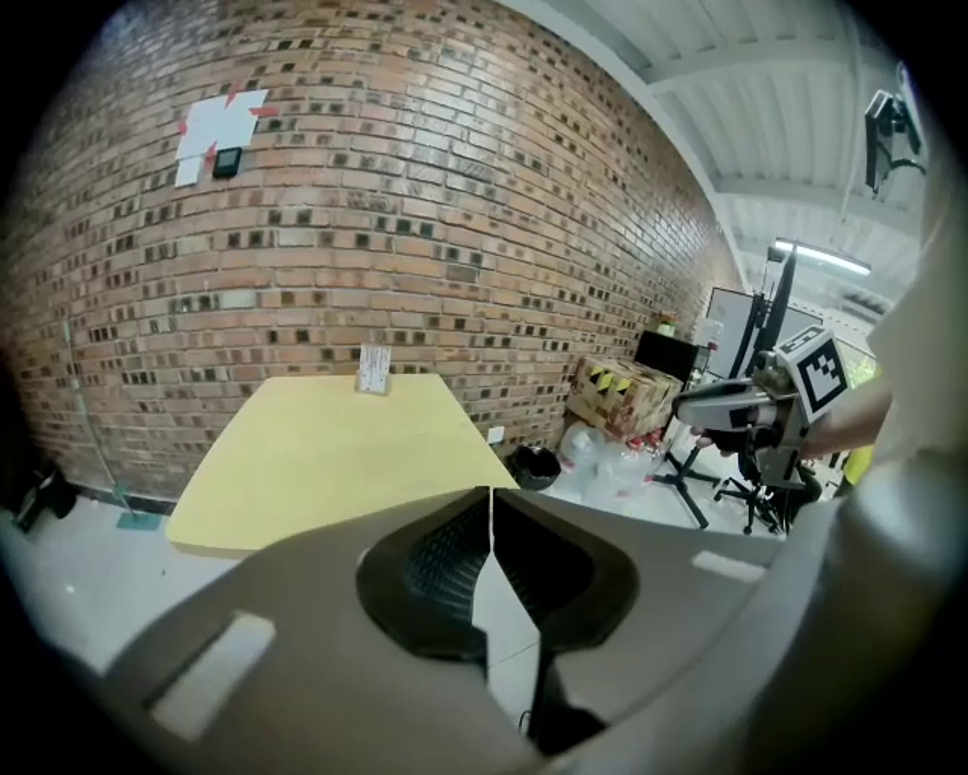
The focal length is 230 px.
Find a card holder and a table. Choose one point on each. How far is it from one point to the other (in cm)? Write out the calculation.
Card holder: at (374, 368), depth ≈ 62.4 cm
Table: at (318, 454), depth ≈ 37.8 cm
Gap in the image plane ≈ 18.2 cm
Depth gap = 62.4 - 37.8 = 24.6 cm
Total distance = √(gap in the image plane² + depth gap²) = √(18.2² + 24.6²) = 30.6 cm
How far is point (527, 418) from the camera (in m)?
1.21
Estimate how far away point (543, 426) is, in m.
1.30
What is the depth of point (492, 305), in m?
0.86
